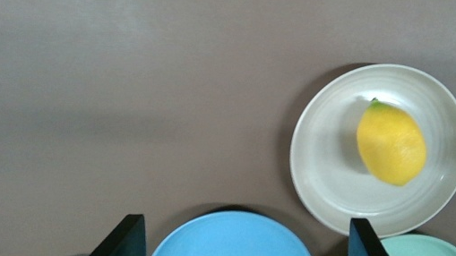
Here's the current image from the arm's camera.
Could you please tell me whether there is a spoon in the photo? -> No, there is no spoon in view.
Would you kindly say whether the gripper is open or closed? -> The gripper is open, with its two dark fingers spread well apart.
Estimate the distance between the fingertips and the lemon near (x=391, y=143). I need it in cm. -> About 21 cm from the lemon near (x=391, y=143).
Does the ray from the fingers go within 4 cm of the beige plate near (x=321, y=172)? -> No
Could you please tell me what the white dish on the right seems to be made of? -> It seems to be made of glossy ceramic or plastic.
